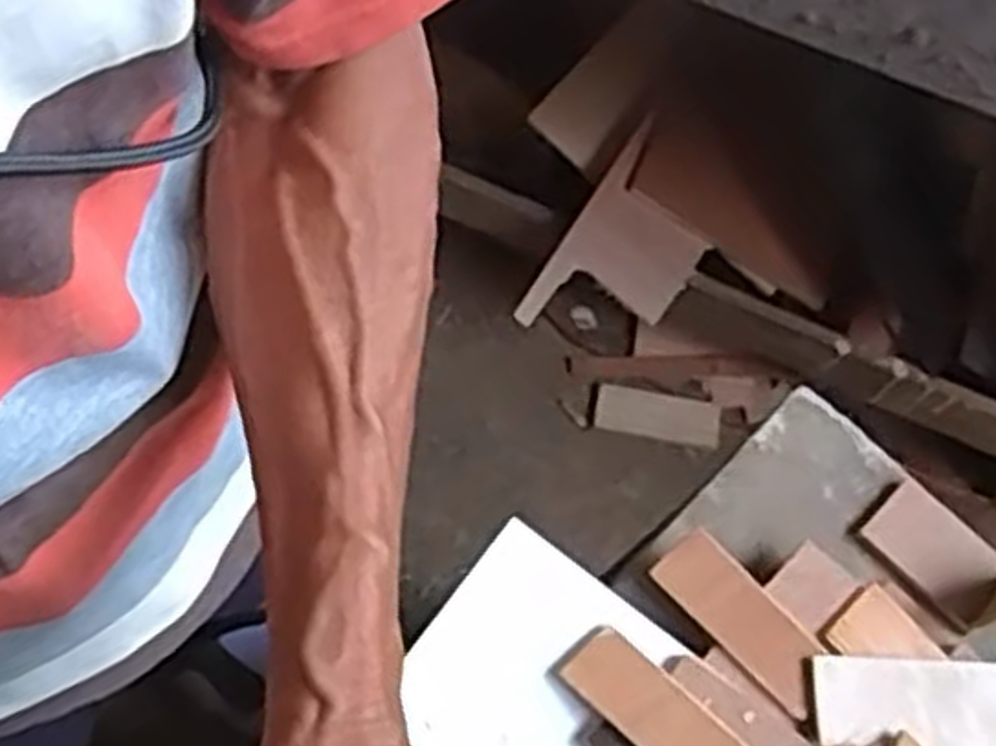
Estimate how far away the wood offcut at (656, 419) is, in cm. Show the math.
Opposite edges: (594, 404), (720, 428)
Actual size: about 14.6 cm
Size in pixels = sqrt((720 - 594)^2 + (428 - 404)^2) = 128 px
Focal length: about 1200 px
Distance from the camera = focal length * actual size / size in pixels = 1200 * 14.6 / 128 = 136.9 cm
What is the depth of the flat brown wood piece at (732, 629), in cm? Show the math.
Opposite edges: (657, 560), (809, 710)
Actual size: about 12.1 cm
Size in pixels = sqrt((809 - 657)^2 + (710 - 560)^2) = 214 px
Distance from the camera = focal length * actual size / size in pixels = 1200 * 12.1 / 214 = 67.9 cm
